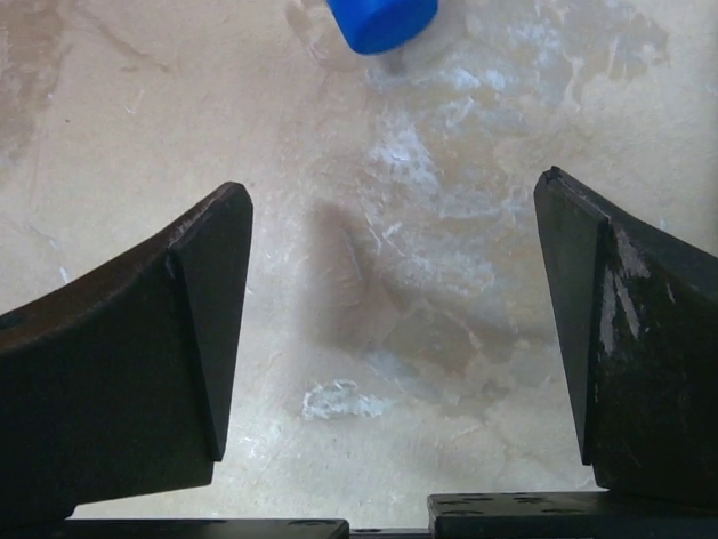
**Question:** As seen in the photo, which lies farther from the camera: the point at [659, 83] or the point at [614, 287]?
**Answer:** point at [659, 83]

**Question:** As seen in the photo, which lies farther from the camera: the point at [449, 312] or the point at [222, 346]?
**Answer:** point at [449, 312]

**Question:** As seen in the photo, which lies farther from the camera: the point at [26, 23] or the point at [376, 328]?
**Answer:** point at [26, 23]

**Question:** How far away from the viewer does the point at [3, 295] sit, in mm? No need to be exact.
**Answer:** 202

